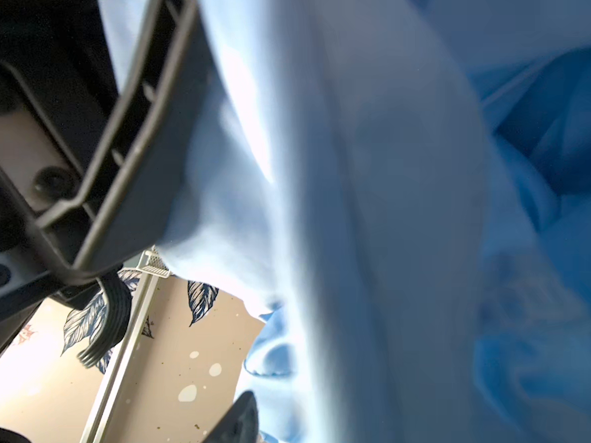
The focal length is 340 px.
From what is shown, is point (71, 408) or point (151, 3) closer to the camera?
point (151, 3)

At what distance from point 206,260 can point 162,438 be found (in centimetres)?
75.6

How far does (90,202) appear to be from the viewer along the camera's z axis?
79 millimetres

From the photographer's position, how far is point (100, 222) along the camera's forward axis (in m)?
0.08

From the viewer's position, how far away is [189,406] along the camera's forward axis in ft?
2.37

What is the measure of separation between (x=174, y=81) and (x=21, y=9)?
0.04 meters

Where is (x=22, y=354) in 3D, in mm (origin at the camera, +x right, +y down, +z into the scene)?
(-468, 217, 698)

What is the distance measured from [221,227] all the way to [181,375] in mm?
725

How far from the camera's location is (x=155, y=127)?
0.07 m

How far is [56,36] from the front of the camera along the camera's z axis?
85mm

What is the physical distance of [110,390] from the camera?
0.69 m

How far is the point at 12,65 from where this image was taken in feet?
0.27

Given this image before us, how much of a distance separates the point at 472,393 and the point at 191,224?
72mm

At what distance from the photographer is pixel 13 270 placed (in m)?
0.10

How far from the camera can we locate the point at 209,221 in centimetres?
8.7

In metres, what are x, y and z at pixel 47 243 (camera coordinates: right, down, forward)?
(-0.053, 0.004, 0.086)

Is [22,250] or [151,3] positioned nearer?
[151,3]

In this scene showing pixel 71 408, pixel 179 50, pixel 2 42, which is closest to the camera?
pixel 179 50

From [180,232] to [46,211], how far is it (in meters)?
0.03

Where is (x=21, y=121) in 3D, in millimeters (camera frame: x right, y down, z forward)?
(-58, -21, 85)

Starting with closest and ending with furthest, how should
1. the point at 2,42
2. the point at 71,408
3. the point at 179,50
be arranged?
the point at 179,50 < the point at 2,42 < the point at 71,408

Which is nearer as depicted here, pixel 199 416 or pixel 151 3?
pixel 151 3

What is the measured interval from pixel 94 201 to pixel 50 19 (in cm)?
3.6
